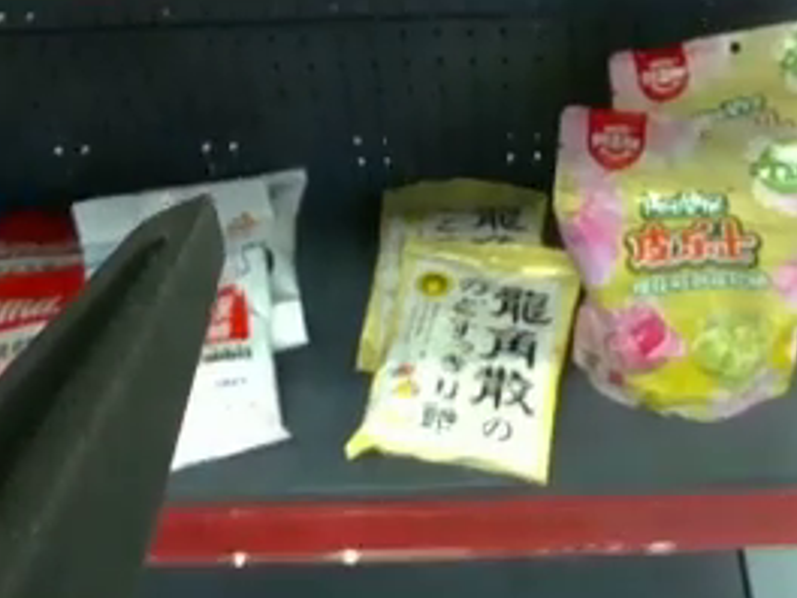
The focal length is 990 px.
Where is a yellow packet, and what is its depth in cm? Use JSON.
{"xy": [463, 400], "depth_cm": 65.2}
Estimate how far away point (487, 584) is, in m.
1.01
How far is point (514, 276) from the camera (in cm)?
72.7
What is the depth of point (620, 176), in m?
0.59
